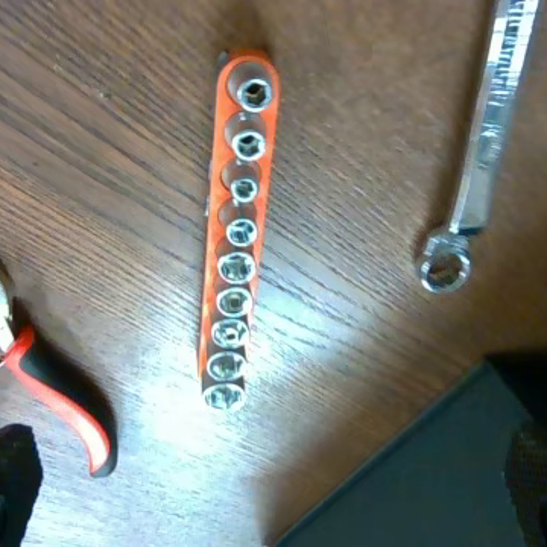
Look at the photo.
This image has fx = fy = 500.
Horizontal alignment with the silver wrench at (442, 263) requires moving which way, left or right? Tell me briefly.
I'd say right.
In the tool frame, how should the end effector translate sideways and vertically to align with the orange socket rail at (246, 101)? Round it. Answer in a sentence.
Move the gripper 1 centimetre to the left and 6 centimetres up.
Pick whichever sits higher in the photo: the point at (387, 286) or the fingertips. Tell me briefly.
In the photo, the point at (387, 286) appears higher than the fingertips.
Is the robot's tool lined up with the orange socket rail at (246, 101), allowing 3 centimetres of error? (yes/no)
No.
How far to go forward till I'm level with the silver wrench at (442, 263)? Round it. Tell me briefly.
9 centimetres or so.
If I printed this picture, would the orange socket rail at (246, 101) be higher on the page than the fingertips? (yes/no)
Yes.
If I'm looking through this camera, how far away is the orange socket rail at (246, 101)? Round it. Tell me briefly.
Roughly 12 centimetres.
